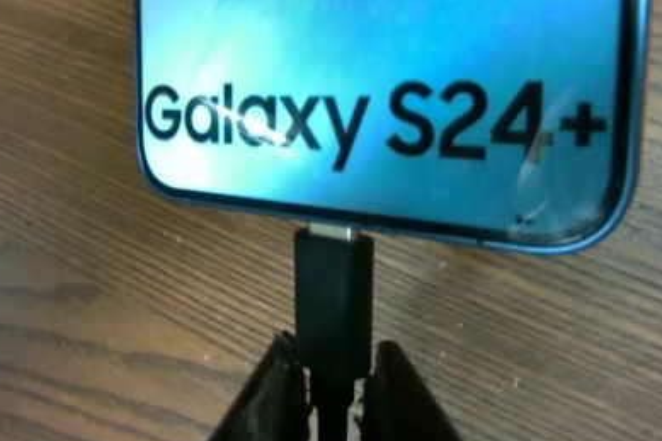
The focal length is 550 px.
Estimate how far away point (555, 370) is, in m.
0.158
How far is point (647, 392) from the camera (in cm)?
15.1
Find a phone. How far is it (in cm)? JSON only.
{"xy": [393, 4], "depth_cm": 6.7}
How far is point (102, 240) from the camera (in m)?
0.211
